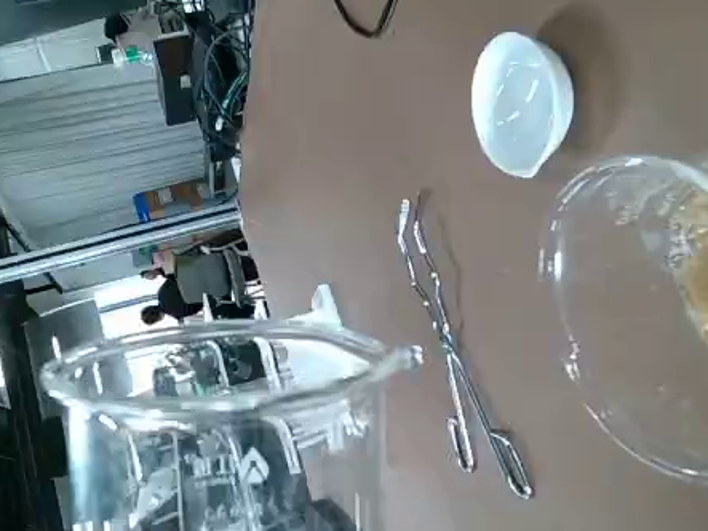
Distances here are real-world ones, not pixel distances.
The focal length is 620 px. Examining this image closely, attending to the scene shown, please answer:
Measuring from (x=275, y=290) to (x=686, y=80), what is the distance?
97.9 centimetres

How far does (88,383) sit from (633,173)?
0.443 ft

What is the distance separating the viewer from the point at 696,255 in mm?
180

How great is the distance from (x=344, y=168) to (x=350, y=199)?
0.032m

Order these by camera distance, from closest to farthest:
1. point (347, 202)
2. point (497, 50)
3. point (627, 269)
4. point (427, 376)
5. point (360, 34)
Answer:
point (627, 269)
point (497, 50)
point (360, 34)
point (427, 376)
point (347, 202)

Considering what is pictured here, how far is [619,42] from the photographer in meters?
0.269

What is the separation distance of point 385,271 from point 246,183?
2.131 ft

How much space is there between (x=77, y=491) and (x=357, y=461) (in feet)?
0.149

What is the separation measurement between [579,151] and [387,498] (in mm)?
599

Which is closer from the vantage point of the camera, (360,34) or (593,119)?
(593,119)

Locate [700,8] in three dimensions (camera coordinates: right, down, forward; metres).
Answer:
(0.122, -0.090, 0.233)

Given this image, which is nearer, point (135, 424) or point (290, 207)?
point (135, 424)

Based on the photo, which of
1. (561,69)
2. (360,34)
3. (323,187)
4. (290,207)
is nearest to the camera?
(561,69)

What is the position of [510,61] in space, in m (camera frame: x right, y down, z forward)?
(0.073, -0.096, 0.302)

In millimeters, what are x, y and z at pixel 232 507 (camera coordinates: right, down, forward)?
(-19, 37, 92)

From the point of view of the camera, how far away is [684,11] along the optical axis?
238 millimetres

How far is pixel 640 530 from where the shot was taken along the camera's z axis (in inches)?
13.19

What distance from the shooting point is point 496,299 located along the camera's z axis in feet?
1.354

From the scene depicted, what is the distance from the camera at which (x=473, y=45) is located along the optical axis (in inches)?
14.48

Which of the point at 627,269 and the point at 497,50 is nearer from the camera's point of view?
the point at 627,269

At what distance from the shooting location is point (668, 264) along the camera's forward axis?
7.25 inches

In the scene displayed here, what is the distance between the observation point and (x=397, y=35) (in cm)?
45.6

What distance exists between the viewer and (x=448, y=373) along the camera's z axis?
0.508 meters
